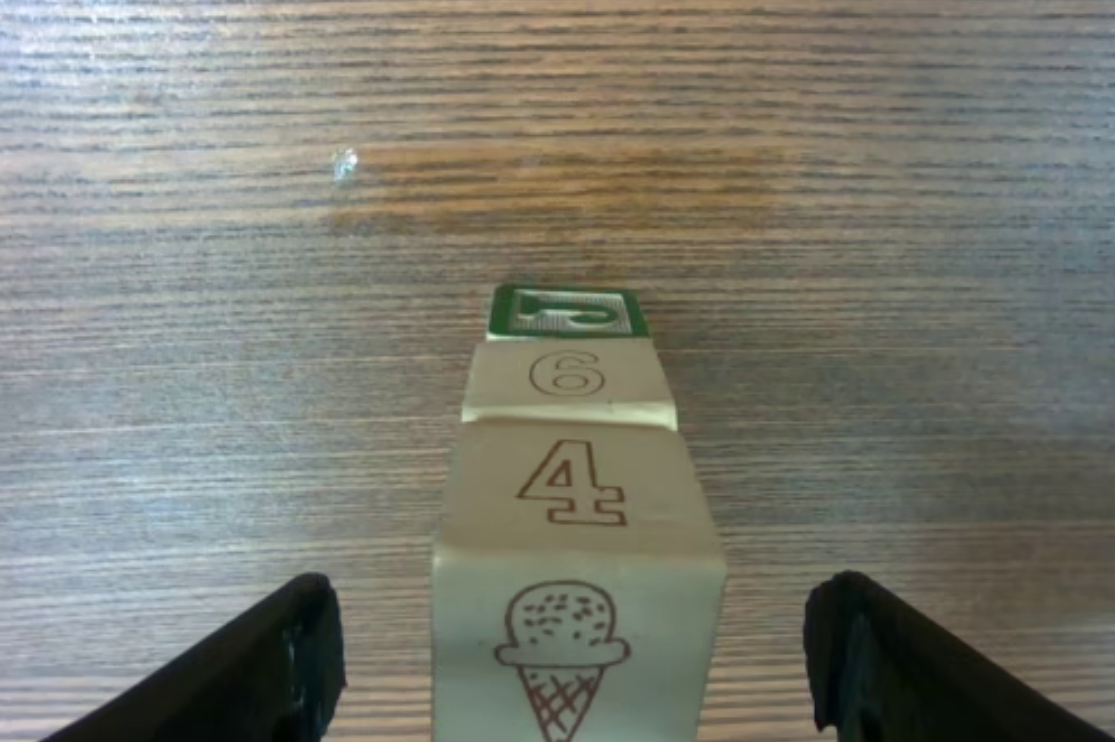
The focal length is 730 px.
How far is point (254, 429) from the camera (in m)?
0.17
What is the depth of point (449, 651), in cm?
7.6
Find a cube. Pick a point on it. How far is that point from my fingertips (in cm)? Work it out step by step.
Where the fingertips would meet: pixel (579, 611), depth ~ 9.5 cm
Cube: pixel (577, 563), depth ~ 7.4 cm
Forward = object depth - fingertip depth = 7.4 - 9.5 = -2.1 cm
Right of the fingertips ~ 0.0 cm
Down from the fingertips ~ -1.2 cm
Total distance = sqrt(forward**2 + right**2 + down**2) = sqrt((-2.1)**2 + 0.0**2 + (-1.2)**2) = 2.4 cm
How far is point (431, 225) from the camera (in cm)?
14.9
